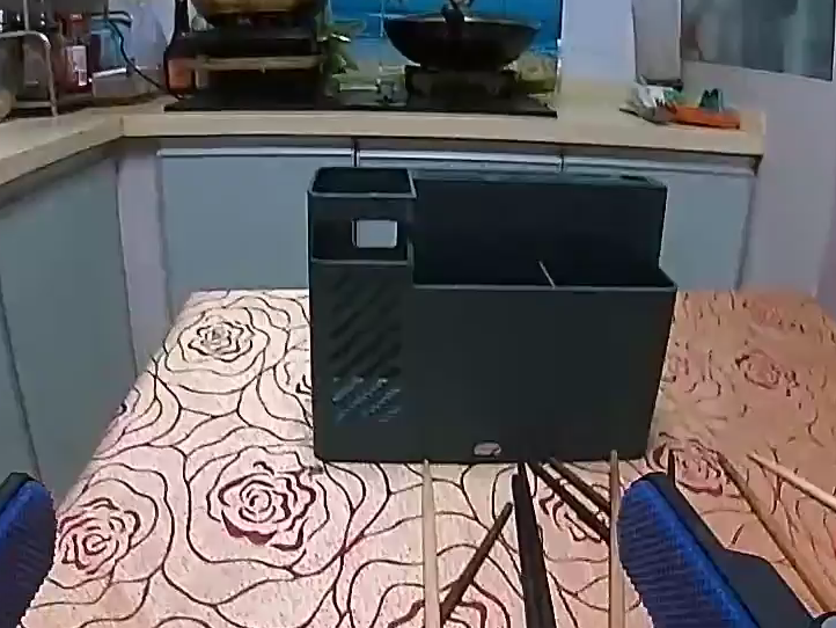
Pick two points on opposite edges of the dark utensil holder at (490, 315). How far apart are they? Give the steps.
Real span ~ 16.8 cm
Edges: (492, 173), (492, 459)
Span in the image = 459 - 173 = 286 px
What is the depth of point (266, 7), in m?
1.338
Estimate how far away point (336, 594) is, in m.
0.313
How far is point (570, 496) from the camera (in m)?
0.372
